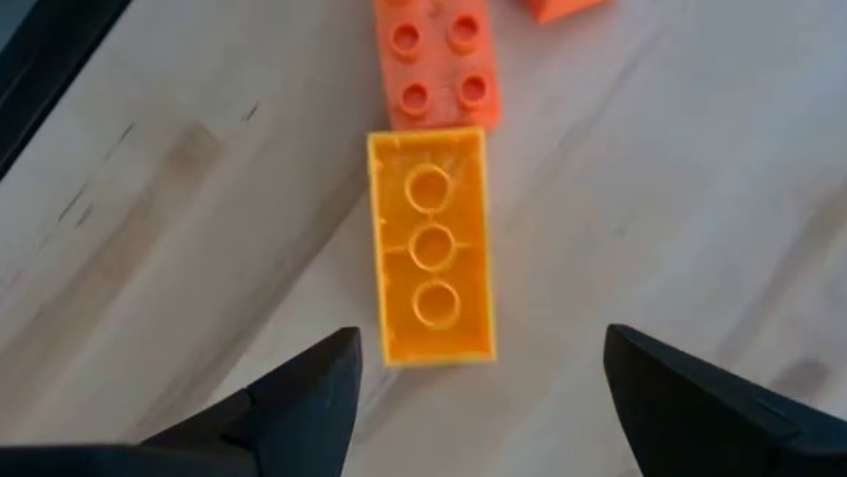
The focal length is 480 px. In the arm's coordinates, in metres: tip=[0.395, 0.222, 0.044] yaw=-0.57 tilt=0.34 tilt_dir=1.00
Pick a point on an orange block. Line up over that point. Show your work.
Orange block: pixel (425, 162)
Going straight down, the gripper lands at: (477, 323)
Offset right in the picture ≈ -0.016 m
Offset up in the picture ≈ 0.047 m
Picture right, in the arm's axes = (cos(yaw), sin(yaw)) = (cos(-0.57), sin(-0.57)) = (0.842, -0.540)
Picture up, in the arm's axes = (-sin(yaw), cos(yaw)) = (0.540, 0.842)
Move = offset right × picture right + offset up × picture up = -0.016 × (0.842, -0.540) + 0.047 × (0.540, 0.842) = (0.012, 0.048) m
Goal = tip + move = (0.395, 0.222) + (0.012, 0.048) = (0.407, 0.270) m
Distance to move = √(0.012² + 0.048²) = 0.049 m
Lined up to begin with (within 0.02 m)? 0.049 ≥ 0.02, so no
